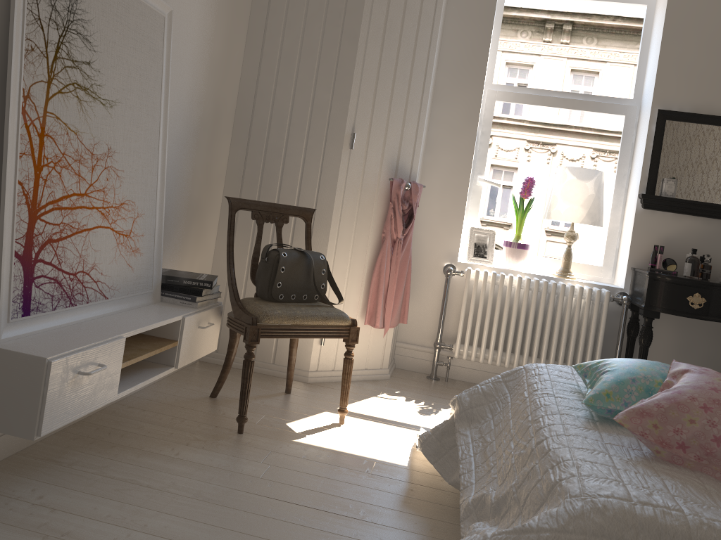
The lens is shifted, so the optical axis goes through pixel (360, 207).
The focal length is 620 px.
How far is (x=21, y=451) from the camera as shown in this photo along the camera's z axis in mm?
1980

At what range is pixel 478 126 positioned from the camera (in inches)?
153

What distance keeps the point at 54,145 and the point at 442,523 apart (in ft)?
5.37

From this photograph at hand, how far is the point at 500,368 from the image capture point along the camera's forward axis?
12.0ft

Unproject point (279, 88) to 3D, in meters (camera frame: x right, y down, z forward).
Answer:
(-0.42, -0.63, 3.26)

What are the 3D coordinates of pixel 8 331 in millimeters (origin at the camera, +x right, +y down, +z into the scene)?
(-936, 330, 1651)

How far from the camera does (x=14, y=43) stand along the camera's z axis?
1625 mm

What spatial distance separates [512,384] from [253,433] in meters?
1.03

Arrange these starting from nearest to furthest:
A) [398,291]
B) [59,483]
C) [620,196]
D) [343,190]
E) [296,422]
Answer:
[59,483] → [296,422] → [343,190] → [398,291] → [620,196]

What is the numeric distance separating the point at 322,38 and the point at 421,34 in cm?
57

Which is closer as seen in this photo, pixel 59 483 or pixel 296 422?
pixel 59 483

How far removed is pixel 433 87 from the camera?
368cm

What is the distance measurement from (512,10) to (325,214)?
1906 mm

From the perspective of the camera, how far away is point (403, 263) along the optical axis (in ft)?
11.4

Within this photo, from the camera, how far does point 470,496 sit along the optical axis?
5.21ft

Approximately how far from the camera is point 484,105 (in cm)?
395

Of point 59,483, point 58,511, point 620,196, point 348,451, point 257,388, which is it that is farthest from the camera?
point 620,196

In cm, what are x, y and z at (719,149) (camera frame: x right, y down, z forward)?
(201, -33, 347)

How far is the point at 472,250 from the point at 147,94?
7.08ft

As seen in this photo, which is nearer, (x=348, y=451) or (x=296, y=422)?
(x=348, y=451)

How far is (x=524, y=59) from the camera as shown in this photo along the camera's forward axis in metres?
3.96

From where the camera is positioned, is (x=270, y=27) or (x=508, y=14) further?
(x=508, y=14)

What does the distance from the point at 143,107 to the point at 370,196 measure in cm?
138
